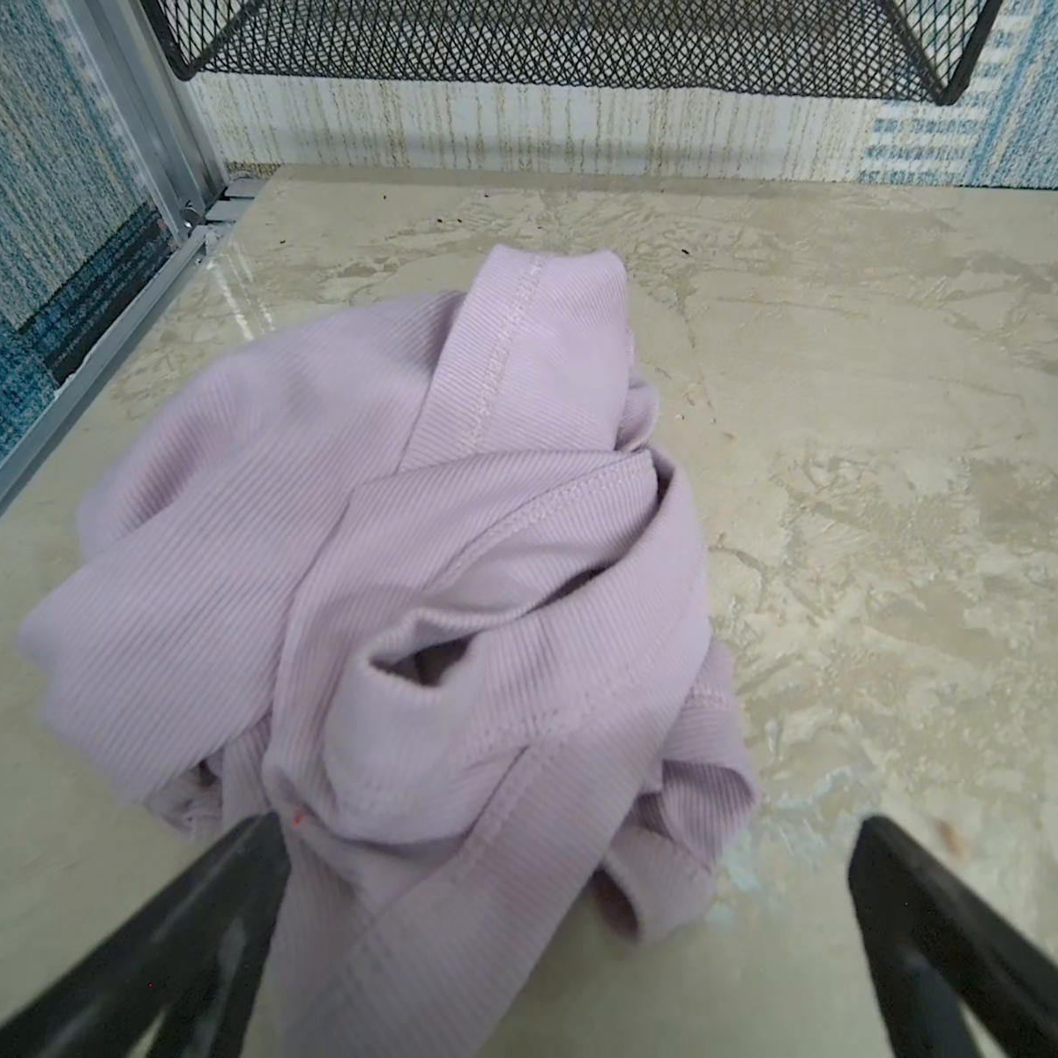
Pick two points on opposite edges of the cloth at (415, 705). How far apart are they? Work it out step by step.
Real size: about 14.5 cm
Opposite edges: (273, 332), (522, 984)
Size in pixels = sqrt((522 - 273)^2 + (984 - 332)^2) = 698 px
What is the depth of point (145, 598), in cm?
12.5
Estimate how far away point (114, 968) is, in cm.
6.5
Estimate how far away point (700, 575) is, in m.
0.168
